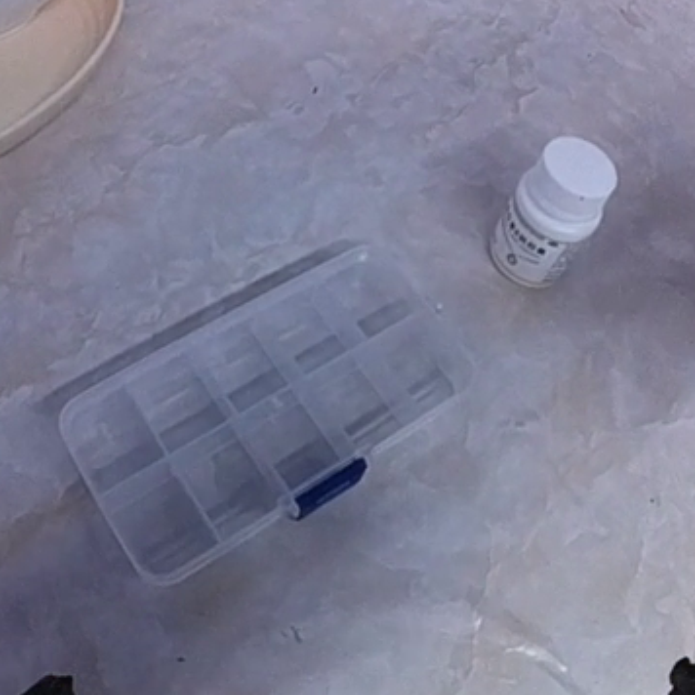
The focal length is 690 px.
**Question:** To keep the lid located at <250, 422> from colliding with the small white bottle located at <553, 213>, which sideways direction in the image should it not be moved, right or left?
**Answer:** right

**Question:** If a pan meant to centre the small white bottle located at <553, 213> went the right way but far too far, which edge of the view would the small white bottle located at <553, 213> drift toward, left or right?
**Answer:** left

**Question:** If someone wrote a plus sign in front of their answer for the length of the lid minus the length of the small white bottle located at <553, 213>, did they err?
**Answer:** no

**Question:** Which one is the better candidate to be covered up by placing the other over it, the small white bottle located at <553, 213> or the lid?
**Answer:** the small white bottle

